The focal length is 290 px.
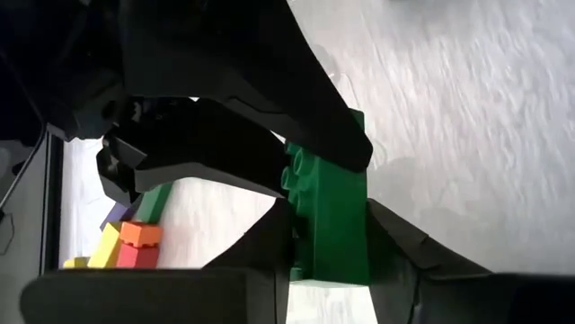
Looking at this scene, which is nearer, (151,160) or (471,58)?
(151,160)

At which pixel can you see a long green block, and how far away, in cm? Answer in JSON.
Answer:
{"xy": [331, 211], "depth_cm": 9.3}

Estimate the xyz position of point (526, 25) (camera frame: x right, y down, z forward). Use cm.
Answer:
(19.0, -11.1, 23.0)

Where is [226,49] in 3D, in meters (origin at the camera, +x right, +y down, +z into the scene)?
(-0.016, -0.029, 0.074)

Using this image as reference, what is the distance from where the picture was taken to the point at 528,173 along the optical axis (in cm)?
21.1

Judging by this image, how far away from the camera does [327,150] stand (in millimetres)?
96

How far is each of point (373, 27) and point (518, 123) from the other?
0.506 feet

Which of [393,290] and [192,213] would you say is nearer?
[393,290]

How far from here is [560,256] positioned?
7.69 inches

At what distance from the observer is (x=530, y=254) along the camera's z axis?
20.2cm

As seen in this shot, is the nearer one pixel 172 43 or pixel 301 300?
pixel 172 43

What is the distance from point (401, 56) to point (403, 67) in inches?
0.48

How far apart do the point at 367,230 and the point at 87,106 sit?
0.323ft

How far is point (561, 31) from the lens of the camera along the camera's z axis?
0.220 m

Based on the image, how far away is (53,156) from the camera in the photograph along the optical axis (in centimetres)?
46.6

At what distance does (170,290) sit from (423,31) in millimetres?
300

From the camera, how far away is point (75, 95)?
0.091m

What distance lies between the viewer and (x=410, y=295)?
60 mm
